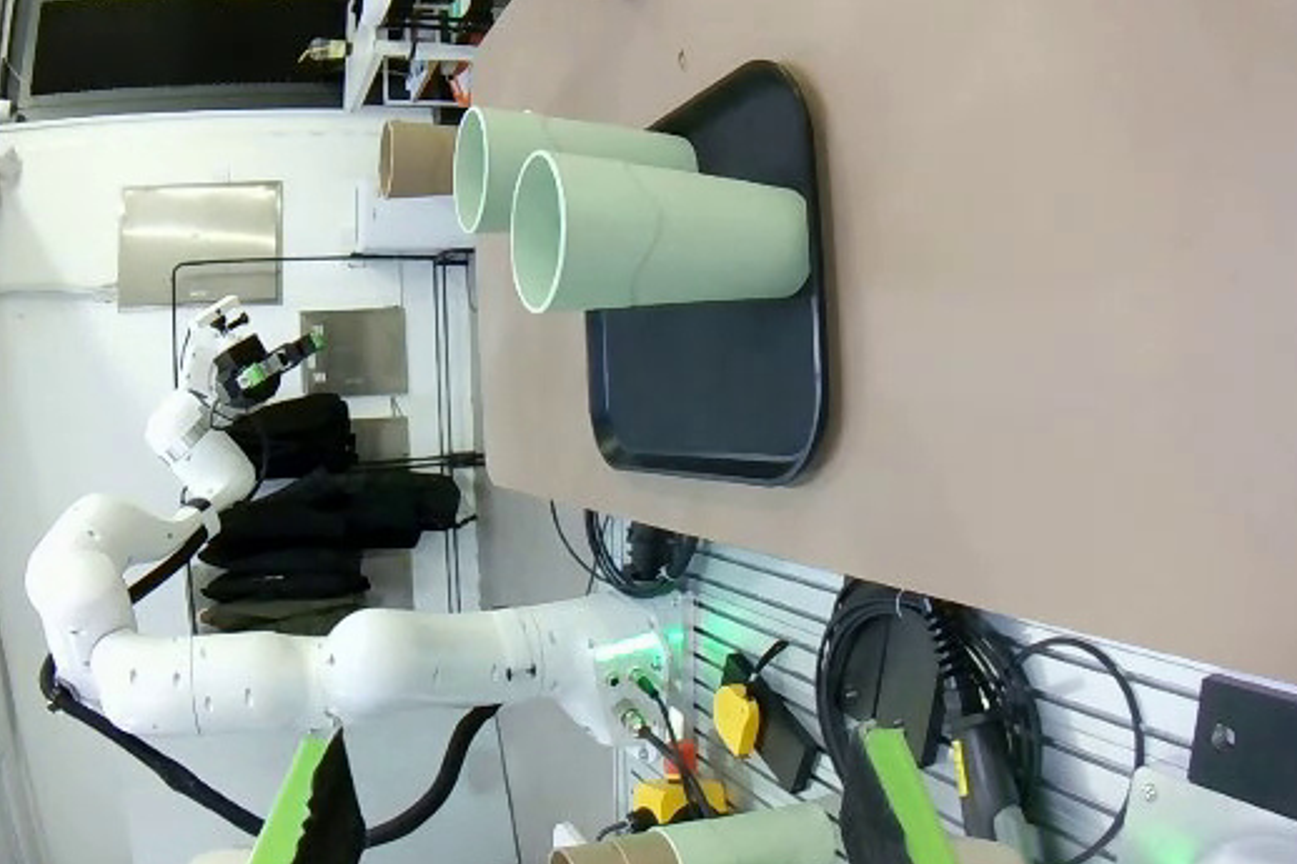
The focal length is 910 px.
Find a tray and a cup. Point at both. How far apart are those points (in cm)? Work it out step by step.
Tray: at (704, 386), depth ≈ 63.4 cm
Cup: at (609, 234), depth ≈ 44.0 cm
Gap across the image ≈ 9.1 cm
Depth gap = 63.4 - 44.0 = 19.4 cm
Total distance = √(gap across the image² + depth gap²) = √(9.1² + 19.4²) = 21.4 cm
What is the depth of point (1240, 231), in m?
0.251
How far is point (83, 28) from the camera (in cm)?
361.5
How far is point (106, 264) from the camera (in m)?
3.651
